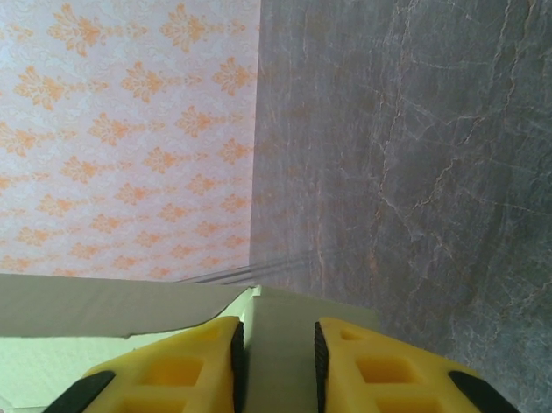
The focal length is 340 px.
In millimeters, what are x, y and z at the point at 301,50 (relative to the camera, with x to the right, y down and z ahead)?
(25, -152, 330)

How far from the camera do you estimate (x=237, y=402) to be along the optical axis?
0.250ft

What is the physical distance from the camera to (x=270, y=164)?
20.23 inches

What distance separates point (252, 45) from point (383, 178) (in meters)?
0.326

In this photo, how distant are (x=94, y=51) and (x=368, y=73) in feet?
1.175

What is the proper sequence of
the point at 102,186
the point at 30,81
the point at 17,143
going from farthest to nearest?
the point at 102,186 → the point at 17,143 → the point at 30,81

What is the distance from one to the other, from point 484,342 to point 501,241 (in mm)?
58

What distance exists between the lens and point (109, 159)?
1.792ft

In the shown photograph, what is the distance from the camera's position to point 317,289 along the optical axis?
16.14 inches

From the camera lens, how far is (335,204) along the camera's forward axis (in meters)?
0.320

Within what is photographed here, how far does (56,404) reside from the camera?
54mm

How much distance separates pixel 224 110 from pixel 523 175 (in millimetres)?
460

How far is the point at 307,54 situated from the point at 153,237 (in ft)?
1.775

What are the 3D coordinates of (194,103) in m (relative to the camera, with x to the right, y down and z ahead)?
(-0.123, -0.155, 0.515)

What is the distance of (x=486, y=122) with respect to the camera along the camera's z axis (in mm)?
151

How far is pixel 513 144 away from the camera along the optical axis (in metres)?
0.141

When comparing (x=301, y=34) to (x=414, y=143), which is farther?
(x=301, y=34)

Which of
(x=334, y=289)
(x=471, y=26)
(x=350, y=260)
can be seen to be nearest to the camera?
(x=471, y=26)

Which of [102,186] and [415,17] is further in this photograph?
[102,186]

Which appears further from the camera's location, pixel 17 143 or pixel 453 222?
pixel 17 143

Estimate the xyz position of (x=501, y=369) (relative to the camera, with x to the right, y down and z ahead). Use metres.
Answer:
(0.113, 0.081, 0.168)

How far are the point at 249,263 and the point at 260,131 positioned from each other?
44.1 cm

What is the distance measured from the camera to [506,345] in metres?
0.162
